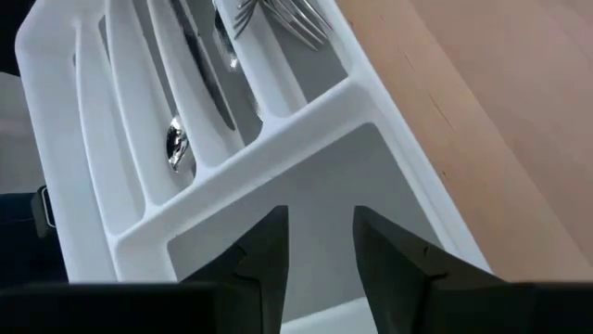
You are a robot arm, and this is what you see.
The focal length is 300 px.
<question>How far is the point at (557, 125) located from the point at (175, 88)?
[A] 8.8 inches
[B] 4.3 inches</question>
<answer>A</answer>
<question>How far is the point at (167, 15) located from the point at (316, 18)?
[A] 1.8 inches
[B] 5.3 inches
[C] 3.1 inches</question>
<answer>B</answer>
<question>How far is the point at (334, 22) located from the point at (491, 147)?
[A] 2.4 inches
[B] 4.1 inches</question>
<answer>B</answer>
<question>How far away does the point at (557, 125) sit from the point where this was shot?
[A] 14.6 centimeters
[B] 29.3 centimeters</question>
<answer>A</answer>
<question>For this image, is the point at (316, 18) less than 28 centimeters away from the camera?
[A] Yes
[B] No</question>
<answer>A</answer>
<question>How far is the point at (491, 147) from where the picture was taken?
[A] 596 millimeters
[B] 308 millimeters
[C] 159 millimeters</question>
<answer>C</answer>
